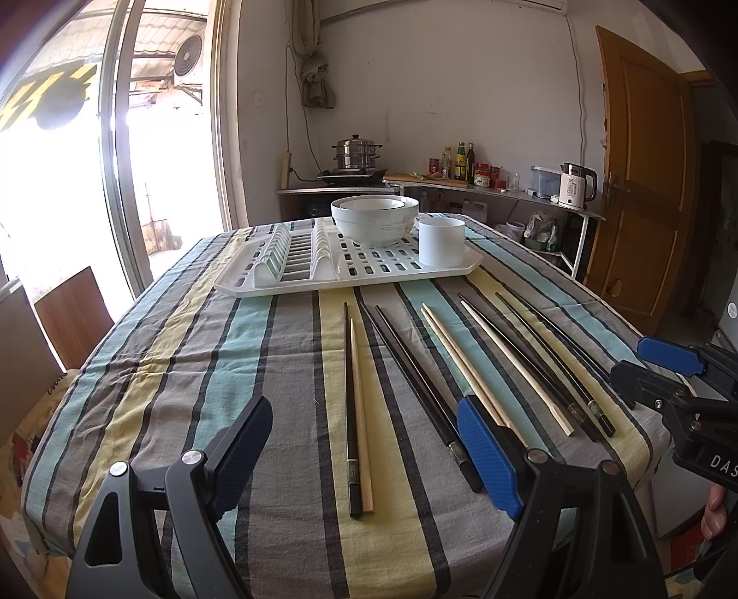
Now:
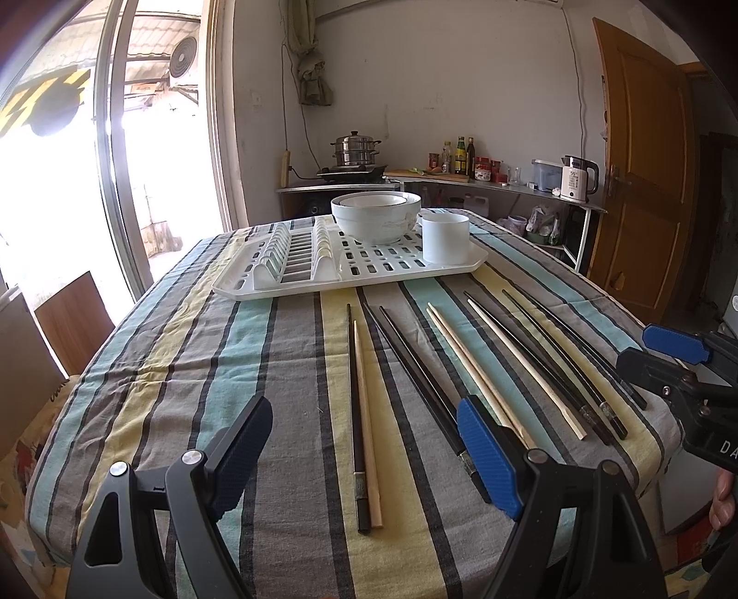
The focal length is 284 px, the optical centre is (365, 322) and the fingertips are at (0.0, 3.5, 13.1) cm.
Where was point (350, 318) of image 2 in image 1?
[346, 316]
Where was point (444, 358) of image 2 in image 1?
[437, 355]
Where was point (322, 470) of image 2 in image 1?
[317, 458]
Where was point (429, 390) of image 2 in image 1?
[421, 385]
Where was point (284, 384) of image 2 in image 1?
[282, 377]
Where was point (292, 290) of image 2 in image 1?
[291, 289]
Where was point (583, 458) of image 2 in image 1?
[570, 453]
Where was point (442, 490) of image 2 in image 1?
[431, 479]
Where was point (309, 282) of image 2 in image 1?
[308, 281]
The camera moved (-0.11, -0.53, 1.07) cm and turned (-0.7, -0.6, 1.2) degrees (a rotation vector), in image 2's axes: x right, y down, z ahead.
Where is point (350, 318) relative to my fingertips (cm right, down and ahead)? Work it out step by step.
Same point in image 1: (346, 316)
Lens distortion: small
With the camera's turn undone = (346, 316) rotated by (0.7, 0.6, -1.2) degrees = (349, 313)
Shift in y = 313 - 318 = -5 px, too small to triangulate
Estimated depth ≈ 29.3 cm
Right of the camera = (x - centre x) × depth / focal length = (350 - 365) × 29.3 / 284 = -1.5 cm
Down from the camera = (y - centre y) × depth / focal length = (318 - 322) × 29.3 / 284 = -0.4 cm
Offset = (right, down, depth) - fingertips = (-1.5, -0.4, 29.3) - (0.0, 3.5, 13.1) = (-1.5, -3.9, 16.2) cm
Would closing now pinch that exact spot? no
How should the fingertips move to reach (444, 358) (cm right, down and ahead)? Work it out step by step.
Same point in image 1: (437, 355)
Lens distortion: small
With the camera's turn undone = (437, 355) rotated by (0.7, 0.6, -1.2) degrees = (441, 350)
Shift in y = 350 - 358 = -8 px, too small to triangulate
Estimated depth ≈ 23.6 cm
Right of the camera ≈ 6.8 cm
Down from the camera ≈ 3.1 cm
Offset = (right, down, depth) - fingertips = (6.8, 3.1, 23.6) - (0.0, 3.5, 13.1) = (6.8, -0.4, 10.5) cm
Would closing now pinch that exact spot? no
